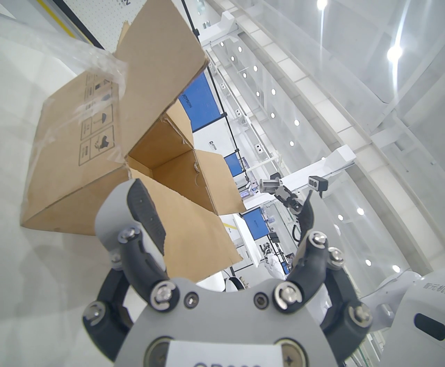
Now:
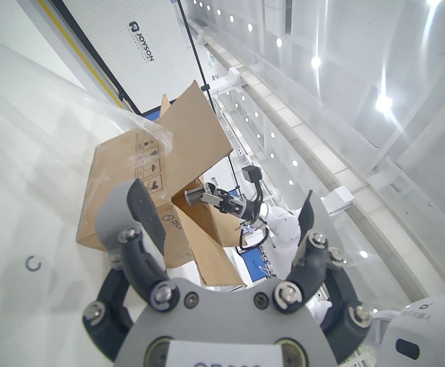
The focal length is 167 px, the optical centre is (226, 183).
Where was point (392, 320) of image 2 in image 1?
[408, 291]
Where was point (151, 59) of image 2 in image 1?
[127, 4]
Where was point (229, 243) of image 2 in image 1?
[226, 211]
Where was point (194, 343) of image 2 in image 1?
on the gripper
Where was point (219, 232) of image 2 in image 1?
[214, 199]
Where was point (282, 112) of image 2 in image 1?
[283, 64]
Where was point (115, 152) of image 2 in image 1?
[62, 104]
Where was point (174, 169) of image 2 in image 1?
[130, 115]
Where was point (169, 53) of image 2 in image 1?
out of view
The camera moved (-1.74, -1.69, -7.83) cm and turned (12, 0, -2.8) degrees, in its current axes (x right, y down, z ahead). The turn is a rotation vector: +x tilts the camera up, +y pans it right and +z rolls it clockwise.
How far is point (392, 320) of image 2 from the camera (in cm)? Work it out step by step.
In image 1: (408, 291)
Lens distortion: too large to triangulate
Depth by eye ≈ 30.6 cm
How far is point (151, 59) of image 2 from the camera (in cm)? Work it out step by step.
In image 1: (127, 4)
Lens distortion: too large to triangulate
Depth by eye ≈ 192.2 cm
